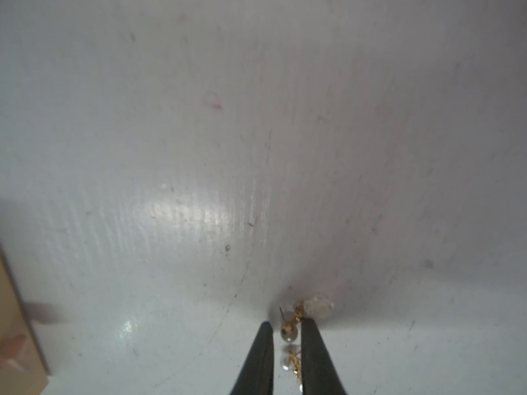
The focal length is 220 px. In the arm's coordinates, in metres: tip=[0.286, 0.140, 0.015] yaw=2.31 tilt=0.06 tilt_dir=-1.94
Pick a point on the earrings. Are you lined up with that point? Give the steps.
Earrings: pixel (290, 333)
Spot straight below the gripper: (276, 331)
Offset right in the image ≈ 0.006 m
Offset up in the image ≈ -0.001 m
Image right, in the arm's axes = (cos(yaw), sin(yaw)) = (cos(2.31), sin(2.31)) = (-0.674, 0.739)
Image up, in the arm's axes = (-sin(yaw), cos(yaw)) = (-0.739, -0.674)
Move = offset right * image right + offset up * image up = 0.006 * (-0.674, 0.739) + (-0.001) * (-0.739, -0.674) = (-0.003, 0.005) m
Target = tip + move = (0.286, 0.140) + (-0.003, 0.005) = (0.283, 0.145) m
Distance to move = sqrt((-0.003)^2 + 0.005^2) = 0.006 m
Lined up (within 0.02 m)? 0.006 < 0.02, so yes
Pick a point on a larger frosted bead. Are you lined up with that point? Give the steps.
Larger frosted bead: pixel (318, 306)
Spot straight below the gripper: (276, 331)
Offset right in the image ≈ 0.017 m
Offset up in the image ≈ 0.011 m
Image right, in the arm's axes = (cos(yaw), sin(yaw)) = (cos(2.31), sin(2.31)) = (-0.674, 0.739)
Image up, in the arm's axes = (-sin(yaw), cos(yaw)) = (-0.739, -0.674)
Move = offset right * image right + offset up * image up = 0.017 * (-0.674, 0.739) + 0.011 * (-0.739, -0.674) = (-0.020, 0.005) m
Target = tip + move = (0.286, 0.140) + (-0.020, 0.005) = (0.266, 0.145) m
Distance to move = sqrt((-0.020)^2 + 0.005^2) = 0.021 m
Lined up (within 0.02 m)? 0.021 >= 0.02, so no
